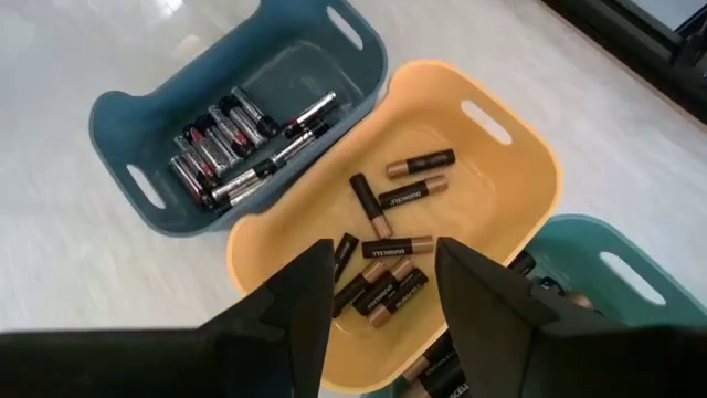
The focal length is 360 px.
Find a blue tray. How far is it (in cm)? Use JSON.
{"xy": [293, 56], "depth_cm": 25.2}
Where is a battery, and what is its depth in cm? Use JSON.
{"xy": [241, 145], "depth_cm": 23.7}
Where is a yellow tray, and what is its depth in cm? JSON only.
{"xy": [494, 206], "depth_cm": 21.8}
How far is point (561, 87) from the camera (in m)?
0.238
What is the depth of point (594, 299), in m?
0.198
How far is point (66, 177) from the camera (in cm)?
25.5
